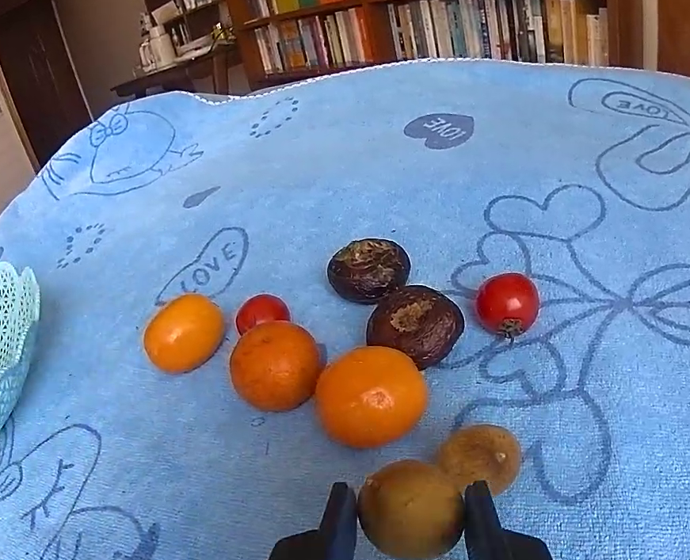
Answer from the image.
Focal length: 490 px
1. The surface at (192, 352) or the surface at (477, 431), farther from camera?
surface at (192, 352)
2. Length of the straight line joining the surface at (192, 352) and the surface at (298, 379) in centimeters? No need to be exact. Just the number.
7
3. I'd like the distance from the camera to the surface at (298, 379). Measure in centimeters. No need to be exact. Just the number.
19
